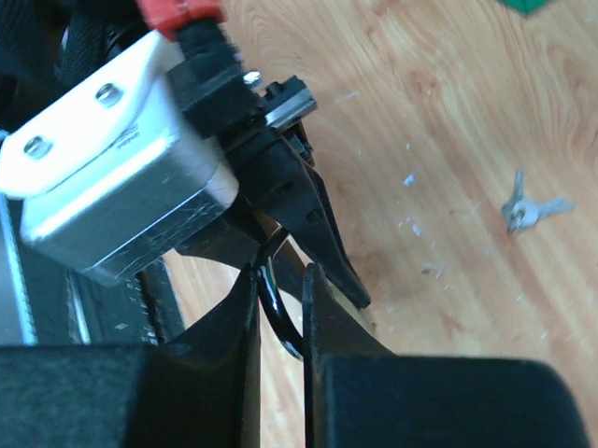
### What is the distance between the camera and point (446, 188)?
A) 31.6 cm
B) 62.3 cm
A) 31.6 cm

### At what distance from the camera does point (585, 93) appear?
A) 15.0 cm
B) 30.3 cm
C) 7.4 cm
B) 30.3 cm

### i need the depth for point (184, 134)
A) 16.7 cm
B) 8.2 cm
B) 8.2 cm

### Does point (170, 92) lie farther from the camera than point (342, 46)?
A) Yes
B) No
B) No

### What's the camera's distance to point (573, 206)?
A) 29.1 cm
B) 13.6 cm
A) 29.1 cm

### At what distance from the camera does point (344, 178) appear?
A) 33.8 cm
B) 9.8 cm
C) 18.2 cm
A) 33.8 cm

